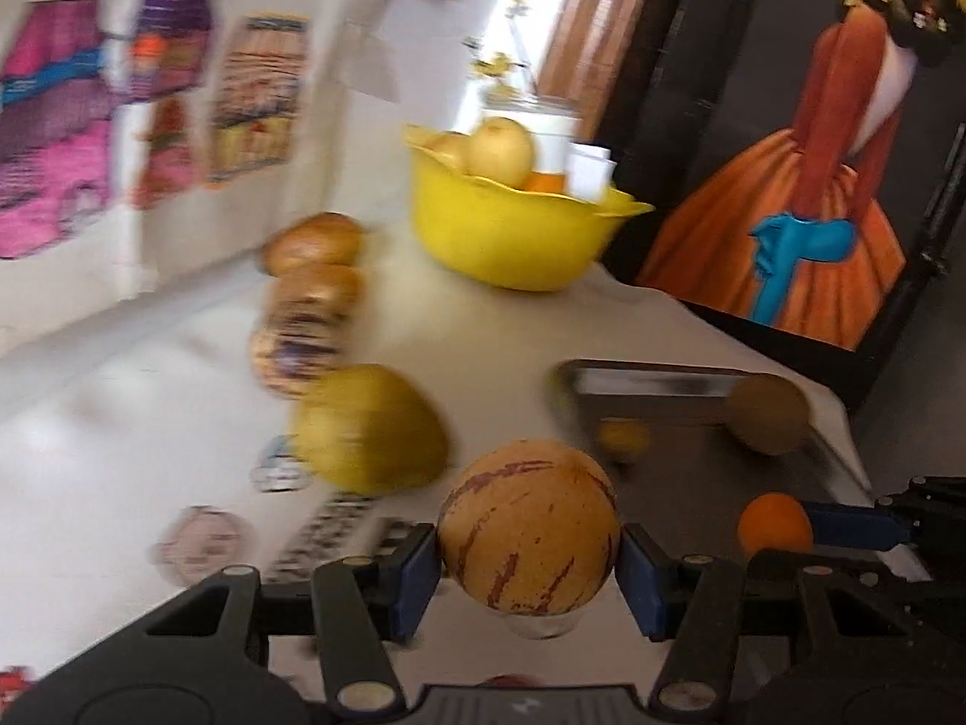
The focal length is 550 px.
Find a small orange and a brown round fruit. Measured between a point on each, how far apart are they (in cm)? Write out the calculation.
Small orange: pixel (774, 520), depth ≈ 19.6 cm
Brown round fruit: pixel (528, 524), depth ≈ 13.1 cm
Gap in the image plane ≈ 9.8 cm
Depth gap = 19.6 − 13.1 = 6.5 cm
Total distance = √(gap in the image plane² + depth gap²) = √(9.8² + 6.5²) = 11.8 cm
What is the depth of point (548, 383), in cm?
34.8
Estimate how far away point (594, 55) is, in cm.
45.9
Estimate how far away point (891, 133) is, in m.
0.74
